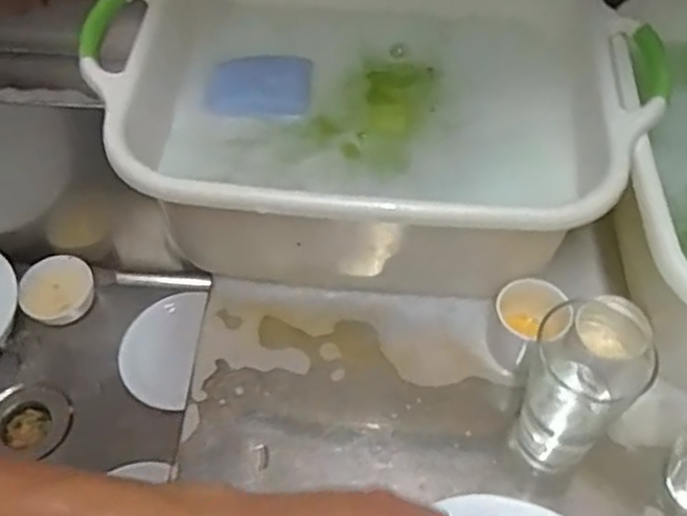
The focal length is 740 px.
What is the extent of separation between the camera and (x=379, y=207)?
560 mm

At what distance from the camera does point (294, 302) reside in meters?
0.719

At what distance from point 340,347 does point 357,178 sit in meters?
0.160

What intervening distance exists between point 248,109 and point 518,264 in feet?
0.996

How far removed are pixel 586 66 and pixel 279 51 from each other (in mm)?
303

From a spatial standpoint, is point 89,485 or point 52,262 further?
point 52,262

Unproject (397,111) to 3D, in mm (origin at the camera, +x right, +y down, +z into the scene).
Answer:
(55, -149, 746)

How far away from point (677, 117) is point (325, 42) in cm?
35.6

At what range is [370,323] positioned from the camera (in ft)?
2.320

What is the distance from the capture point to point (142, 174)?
582mm

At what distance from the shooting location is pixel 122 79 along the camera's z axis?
631mm

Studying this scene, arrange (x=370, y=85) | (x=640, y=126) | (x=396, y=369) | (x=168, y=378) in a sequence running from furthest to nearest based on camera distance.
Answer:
1. (x=168, y=378)
2. (x=370, y=85)
3. (x=396, y=369)
4. (x=640, y=126)

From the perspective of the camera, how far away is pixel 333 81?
76.1 centimetres

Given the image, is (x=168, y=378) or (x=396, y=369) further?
(x=168, y=378)

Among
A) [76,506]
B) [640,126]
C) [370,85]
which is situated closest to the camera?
[76,506]

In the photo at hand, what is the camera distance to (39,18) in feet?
2.947

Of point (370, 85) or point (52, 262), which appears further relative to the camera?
point (52, 262)

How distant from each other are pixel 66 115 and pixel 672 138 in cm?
75.4

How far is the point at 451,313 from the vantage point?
2.352ft

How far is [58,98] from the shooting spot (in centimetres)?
89.3

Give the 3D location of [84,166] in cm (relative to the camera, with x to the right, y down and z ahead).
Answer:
(-37.0, -13.1, 106.4)

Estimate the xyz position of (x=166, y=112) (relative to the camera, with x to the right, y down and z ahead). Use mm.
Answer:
(-169, -140, 712)

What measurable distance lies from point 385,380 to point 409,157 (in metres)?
0.213
